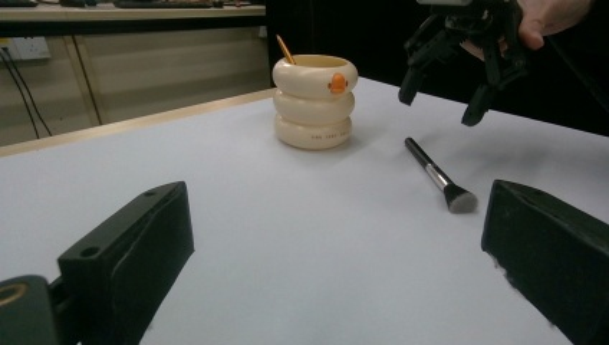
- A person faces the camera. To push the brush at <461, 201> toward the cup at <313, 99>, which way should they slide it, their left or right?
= right
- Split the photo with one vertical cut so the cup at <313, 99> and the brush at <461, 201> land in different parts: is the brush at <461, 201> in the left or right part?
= right
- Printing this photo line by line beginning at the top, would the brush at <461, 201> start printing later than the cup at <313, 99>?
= yes
